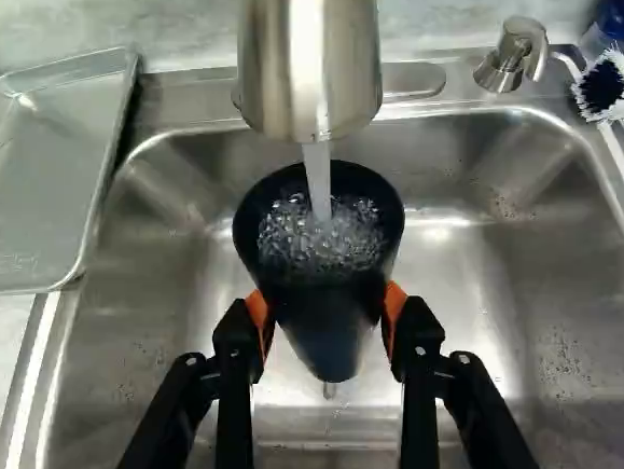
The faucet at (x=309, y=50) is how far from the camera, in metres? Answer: approximately 0.075 m
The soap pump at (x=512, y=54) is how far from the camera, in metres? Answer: approximately 0.260 m
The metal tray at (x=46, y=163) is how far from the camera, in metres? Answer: approximately 0.324 m
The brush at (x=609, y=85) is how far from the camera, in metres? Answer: approximately 0.237 m
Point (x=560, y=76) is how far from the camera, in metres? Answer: approximately 0.289 m
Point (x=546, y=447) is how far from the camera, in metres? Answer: approximately 0.268 m
